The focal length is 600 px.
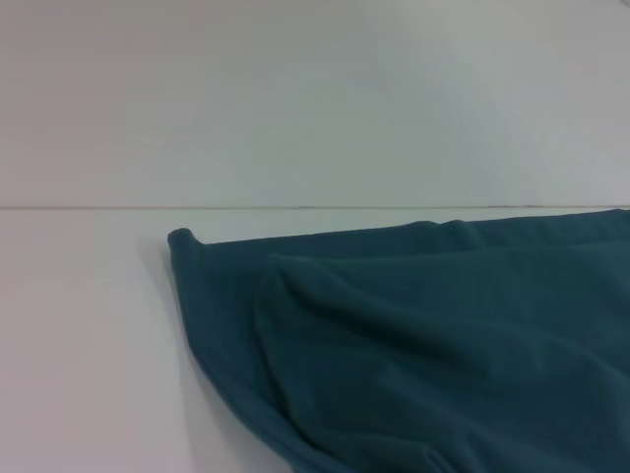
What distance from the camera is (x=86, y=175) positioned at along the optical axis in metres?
0.341

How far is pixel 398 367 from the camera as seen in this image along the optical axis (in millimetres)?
284

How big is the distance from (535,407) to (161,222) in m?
0.212

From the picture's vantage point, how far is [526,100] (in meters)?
0.595

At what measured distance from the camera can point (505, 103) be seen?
57.4 cm

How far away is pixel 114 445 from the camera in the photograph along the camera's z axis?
229 millimetres

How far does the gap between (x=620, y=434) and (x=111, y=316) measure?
0.802 ft

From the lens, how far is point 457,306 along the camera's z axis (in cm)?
32.8

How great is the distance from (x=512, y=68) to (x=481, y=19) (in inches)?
5.56

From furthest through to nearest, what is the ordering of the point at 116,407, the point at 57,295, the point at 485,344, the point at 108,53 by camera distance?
the point at 108,53, the point at 485,344, the point at 57,295, the point at 116,407

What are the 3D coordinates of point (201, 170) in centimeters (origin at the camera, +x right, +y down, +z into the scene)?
(-6.7, -4.3, 37.2)

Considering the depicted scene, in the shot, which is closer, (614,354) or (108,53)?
(614,354)

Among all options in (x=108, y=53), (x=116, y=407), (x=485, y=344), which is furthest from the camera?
(x=108, y=53)

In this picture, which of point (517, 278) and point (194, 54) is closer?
point (517, 278)

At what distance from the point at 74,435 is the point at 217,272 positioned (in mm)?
107

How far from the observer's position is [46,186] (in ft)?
1.071

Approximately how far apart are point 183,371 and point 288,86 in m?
0.294

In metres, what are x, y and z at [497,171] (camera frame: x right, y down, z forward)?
(0.147, -0.053, 0.468)

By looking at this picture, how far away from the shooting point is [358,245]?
13.85 inches

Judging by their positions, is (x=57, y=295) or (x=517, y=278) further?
(x=517, y=278)

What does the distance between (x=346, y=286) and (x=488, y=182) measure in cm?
18.7

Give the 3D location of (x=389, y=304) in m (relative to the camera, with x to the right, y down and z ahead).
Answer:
(0.043, 0.034, 0.317)

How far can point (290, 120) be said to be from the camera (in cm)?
44.7
